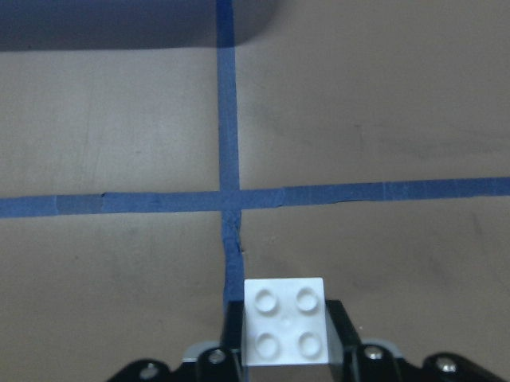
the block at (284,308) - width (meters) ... 0.03
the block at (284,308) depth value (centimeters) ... 14
